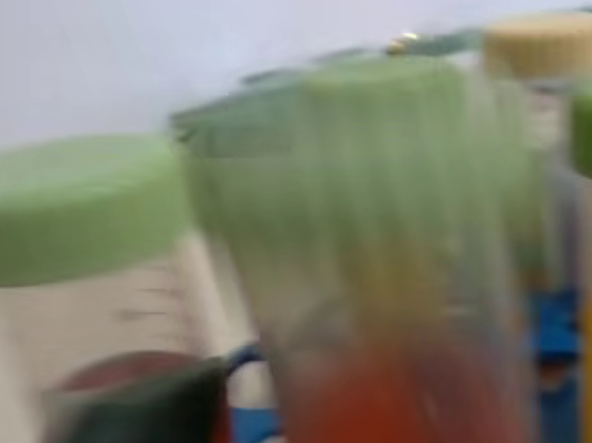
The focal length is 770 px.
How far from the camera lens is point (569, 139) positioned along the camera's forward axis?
0.121m

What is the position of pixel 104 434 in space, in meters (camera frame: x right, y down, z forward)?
(-0.018, 0.021, 0.075)

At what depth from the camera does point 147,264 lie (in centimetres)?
11.2

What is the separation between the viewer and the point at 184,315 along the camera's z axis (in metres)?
0.119

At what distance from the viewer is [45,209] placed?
105 millimetres

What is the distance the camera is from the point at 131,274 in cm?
11.2

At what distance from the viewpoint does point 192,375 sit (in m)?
0.097

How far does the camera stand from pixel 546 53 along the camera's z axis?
0.641 feet

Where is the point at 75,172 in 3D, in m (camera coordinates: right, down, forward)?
(-0.029, -0.006, 0.110)

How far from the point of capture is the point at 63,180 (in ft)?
0.353

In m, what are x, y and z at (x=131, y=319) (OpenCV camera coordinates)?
(-0.023, 0.014, 0.114)

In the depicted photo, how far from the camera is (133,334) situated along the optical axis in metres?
0.115

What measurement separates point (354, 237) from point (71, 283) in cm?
5.4
